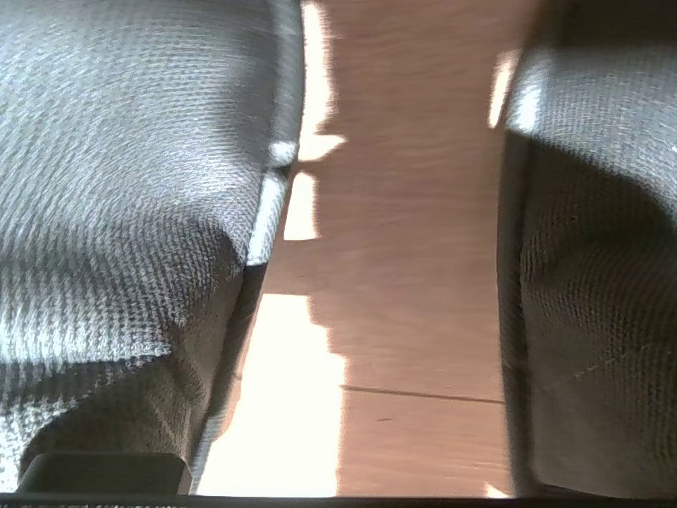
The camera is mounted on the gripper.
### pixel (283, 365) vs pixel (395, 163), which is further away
pixel (283, 365)

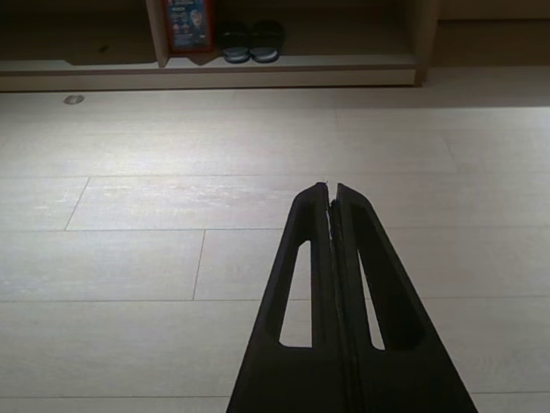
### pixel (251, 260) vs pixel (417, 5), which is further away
pixel (417, 5)

